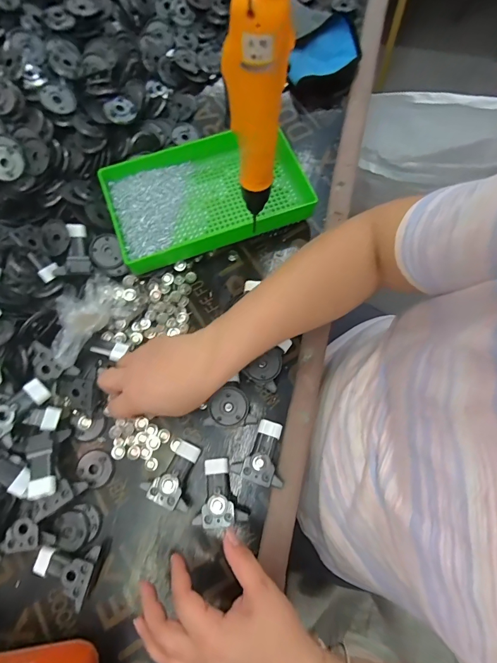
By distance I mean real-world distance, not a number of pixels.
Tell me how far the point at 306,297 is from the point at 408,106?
0.617m

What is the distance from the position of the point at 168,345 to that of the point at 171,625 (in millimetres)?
233

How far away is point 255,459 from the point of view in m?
0.376

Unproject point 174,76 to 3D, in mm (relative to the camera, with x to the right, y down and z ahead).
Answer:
(-111, -382, 538)

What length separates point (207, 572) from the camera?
0.385 m

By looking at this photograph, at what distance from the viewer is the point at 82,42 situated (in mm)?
497

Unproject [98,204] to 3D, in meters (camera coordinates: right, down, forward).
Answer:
(-0.192, -0.164, 0.462)

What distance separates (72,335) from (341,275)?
0.280 meters

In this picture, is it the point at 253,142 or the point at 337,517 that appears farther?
the point at 337,517

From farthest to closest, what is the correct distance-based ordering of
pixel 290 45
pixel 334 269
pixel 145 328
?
pixel 145 328 → pixel 334 269 → pixel 290 45

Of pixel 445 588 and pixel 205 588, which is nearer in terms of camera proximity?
pixel 445 588

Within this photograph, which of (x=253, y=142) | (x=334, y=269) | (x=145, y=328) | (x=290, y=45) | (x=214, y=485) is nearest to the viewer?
(x=290, y=45)

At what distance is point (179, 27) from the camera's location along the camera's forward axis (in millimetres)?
574

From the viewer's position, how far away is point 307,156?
19.92 inches

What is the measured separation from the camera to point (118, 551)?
14.86 inches

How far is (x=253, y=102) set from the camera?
0.844 feet

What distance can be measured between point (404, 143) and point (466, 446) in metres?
0.749

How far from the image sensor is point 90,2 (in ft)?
1.671

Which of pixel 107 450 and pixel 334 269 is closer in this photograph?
pixel 334 269

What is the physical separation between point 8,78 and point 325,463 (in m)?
0.575

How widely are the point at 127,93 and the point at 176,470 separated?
1.611 feet

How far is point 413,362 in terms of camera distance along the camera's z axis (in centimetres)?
32.1

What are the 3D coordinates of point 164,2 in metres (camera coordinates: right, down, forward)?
(-0.134, -0.521, 0.570)
